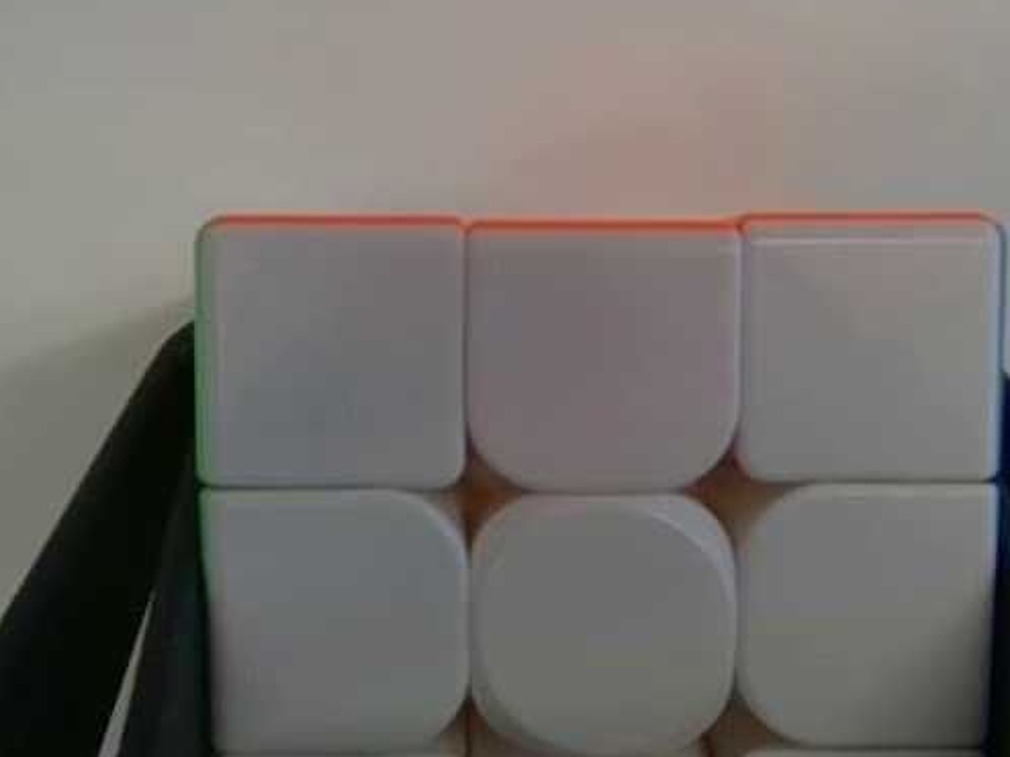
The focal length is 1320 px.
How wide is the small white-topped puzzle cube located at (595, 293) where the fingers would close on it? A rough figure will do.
roughly 2 centimetres
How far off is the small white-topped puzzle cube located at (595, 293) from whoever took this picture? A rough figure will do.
10 centimetres or so.
